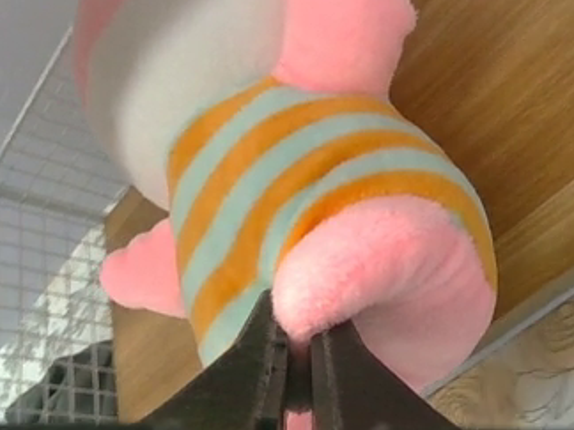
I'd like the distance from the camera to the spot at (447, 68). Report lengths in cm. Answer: ~22.5 centimetres.
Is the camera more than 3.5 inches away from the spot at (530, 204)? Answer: Yes.
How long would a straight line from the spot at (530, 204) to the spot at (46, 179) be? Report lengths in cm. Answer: ~31.8 centimetres.
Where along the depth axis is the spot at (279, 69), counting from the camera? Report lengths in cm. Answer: ~16.3 centimetres.
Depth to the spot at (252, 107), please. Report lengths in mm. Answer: ~161 millimetres.
